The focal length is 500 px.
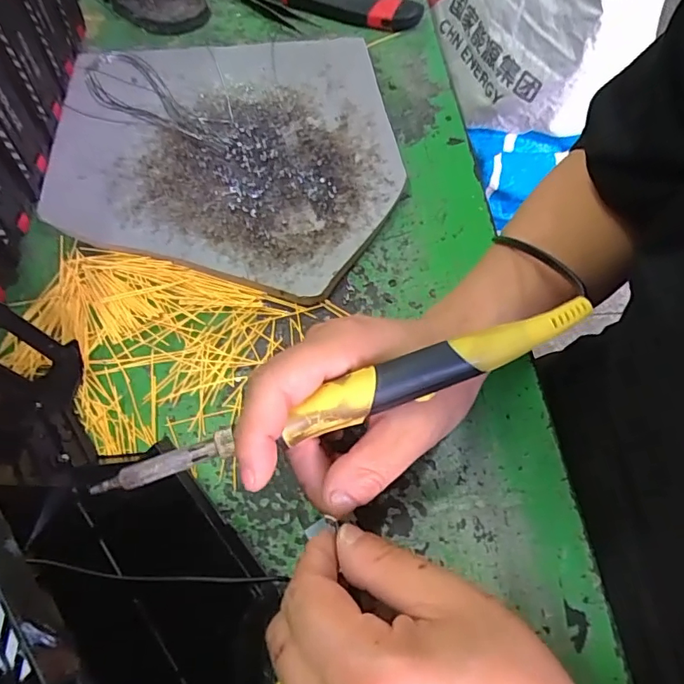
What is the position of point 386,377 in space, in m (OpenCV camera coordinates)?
(0.018, 0.014, 0.200)

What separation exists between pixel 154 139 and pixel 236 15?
214 millimetres

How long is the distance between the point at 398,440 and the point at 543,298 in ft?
0.34

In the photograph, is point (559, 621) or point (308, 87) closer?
point (559, 621)

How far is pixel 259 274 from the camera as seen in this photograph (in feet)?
1.04

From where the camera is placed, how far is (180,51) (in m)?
0.45

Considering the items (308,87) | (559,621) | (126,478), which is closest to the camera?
(126,478)

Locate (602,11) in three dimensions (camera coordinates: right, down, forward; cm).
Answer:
(24.3, -30.9, 46.9)

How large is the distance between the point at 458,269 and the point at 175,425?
202mm

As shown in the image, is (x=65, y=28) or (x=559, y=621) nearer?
(x=559, y=621)

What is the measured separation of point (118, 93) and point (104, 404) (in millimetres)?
282

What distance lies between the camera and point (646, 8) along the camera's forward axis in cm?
50.2

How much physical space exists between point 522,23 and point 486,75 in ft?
0.22

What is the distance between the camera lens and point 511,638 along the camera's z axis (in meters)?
0.16

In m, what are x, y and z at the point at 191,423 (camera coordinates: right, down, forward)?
(-0.082, 0.044, 0.274)

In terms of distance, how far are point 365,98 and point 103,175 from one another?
0.21m

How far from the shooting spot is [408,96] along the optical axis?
43.0 cm

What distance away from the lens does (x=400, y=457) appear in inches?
8.08

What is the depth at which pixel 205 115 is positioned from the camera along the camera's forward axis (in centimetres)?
40.0

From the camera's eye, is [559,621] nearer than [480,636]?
No

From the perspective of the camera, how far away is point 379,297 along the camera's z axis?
32.3 centimetres

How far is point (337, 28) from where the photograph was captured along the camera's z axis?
1.591 feet

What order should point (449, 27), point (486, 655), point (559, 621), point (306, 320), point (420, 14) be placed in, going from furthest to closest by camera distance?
point (449, 27)
point (420, 14)
point (306, 320)
point (559, 621)
point (486, 655)
